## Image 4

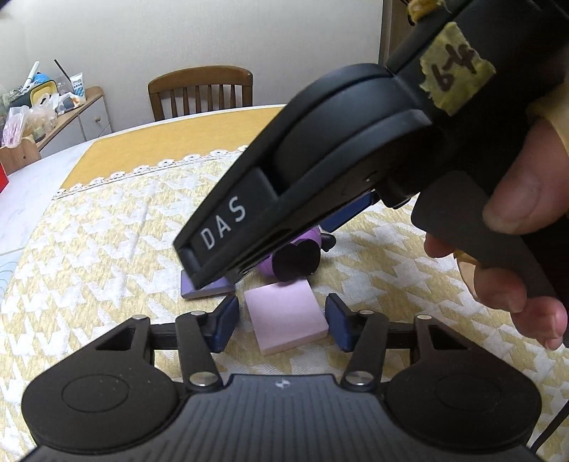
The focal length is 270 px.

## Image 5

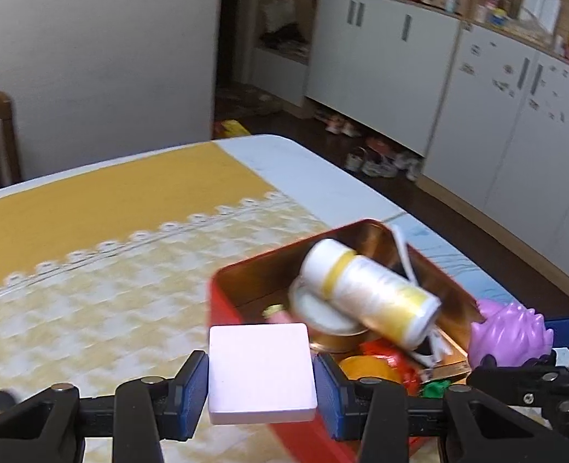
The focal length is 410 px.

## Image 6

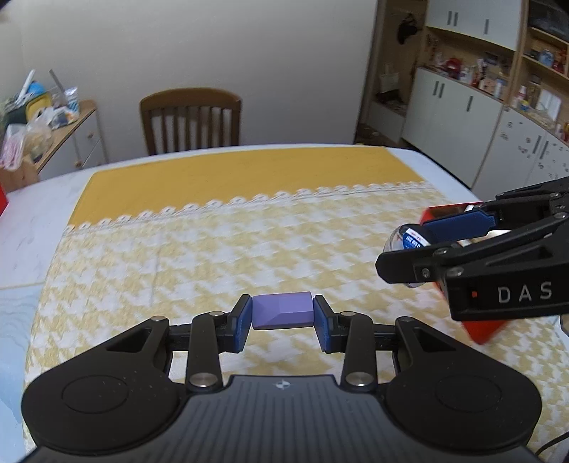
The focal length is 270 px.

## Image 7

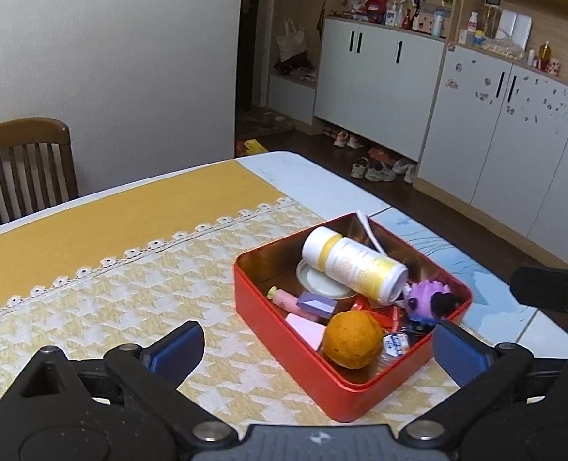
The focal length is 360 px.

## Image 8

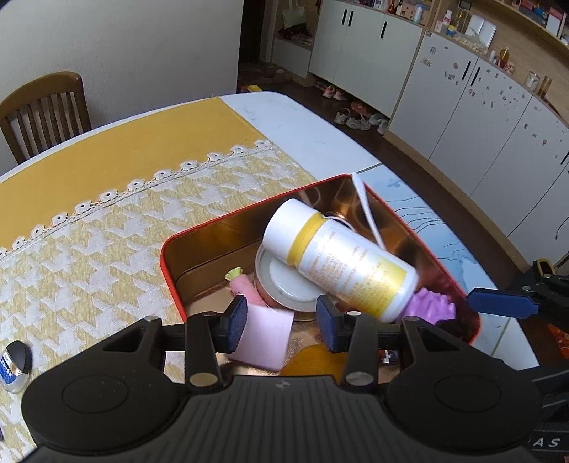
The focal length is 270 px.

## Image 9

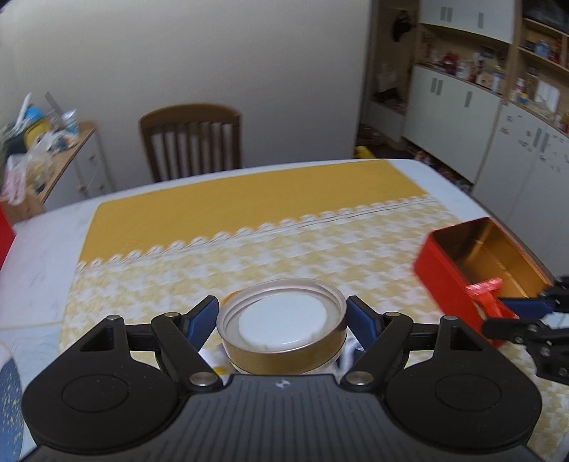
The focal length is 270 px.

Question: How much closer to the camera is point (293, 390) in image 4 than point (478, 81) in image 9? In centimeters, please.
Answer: 147.6 centimetres.

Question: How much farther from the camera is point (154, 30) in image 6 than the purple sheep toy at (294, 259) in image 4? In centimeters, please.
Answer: 55.9 centimetres.

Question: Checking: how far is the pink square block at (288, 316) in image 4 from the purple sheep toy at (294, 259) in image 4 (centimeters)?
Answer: 3.4 centimetres.

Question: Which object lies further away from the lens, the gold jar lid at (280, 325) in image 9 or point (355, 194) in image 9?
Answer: Point (355, 194) in image 9.

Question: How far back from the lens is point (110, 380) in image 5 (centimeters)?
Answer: 27.5 centimetres.

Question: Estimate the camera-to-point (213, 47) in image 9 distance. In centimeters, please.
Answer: 84.9 centimetres.

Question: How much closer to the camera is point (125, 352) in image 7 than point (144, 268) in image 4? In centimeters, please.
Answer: 9.1 centimetres.

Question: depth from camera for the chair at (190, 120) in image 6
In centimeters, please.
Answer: 100.3 centimetres.

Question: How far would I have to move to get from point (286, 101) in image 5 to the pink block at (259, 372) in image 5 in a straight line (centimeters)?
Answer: 289.4 centimetres.

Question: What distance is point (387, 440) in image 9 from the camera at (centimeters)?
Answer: 3.7 centimetres.

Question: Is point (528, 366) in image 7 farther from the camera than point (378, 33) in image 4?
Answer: No.

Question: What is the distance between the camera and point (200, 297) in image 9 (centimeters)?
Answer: 31.2 centimetres.

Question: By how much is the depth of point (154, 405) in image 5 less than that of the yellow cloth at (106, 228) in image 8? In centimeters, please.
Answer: 13.9 centimetres.

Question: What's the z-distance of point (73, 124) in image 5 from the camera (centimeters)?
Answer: 108.6 centimetres.

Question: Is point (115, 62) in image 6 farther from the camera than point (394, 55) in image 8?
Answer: No.

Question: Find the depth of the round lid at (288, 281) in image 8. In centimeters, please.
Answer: 19.8 centimetres.

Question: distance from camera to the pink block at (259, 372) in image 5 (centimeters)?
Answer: 14.2 centimetres.

